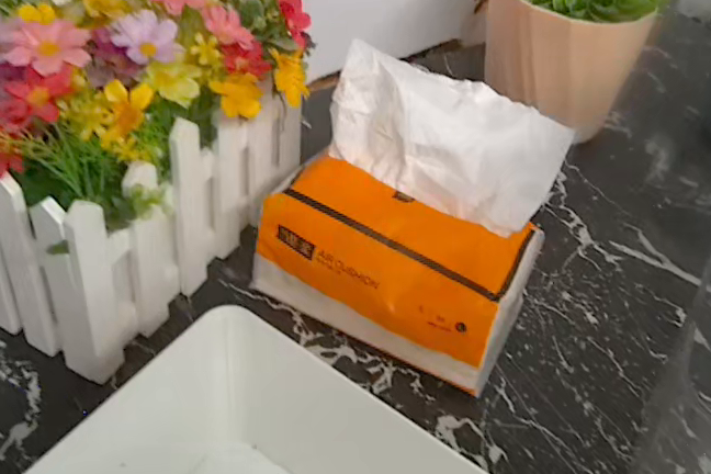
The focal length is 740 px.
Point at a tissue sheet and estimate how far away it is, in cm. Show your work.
Pixel: (463, 148)
Edge pixels: (336, 90), (549, 187)
Apparent span = sqrt((549 - 336)**2 + (187 - 90)**2) = 234 px
Real span ~ 13.7 cm
Distance from the camera = focal length * real span / apparent span = 740 * 13.7 / 234 = 43.3 cm
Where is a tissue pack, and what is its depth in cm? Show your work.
Pixel: (368, 258)
Edge pixels: (266, 200), (516, 315)
Apparent span = sqrt((516 - 266)**2 + (315 - 200)**2) = 275 px
Real span ~ 15.7 cm
Distance from the camera = focal length * real span / apparent span = 740 * 15.7 / 275 = 42.2 cm
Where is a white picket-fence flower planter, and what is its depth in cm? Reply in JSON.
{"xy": [82, 294], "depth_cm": 36.6}
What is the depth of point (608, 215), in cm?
58.3
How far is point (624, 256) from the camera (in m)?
0.551
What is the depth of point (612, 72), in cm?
58.5
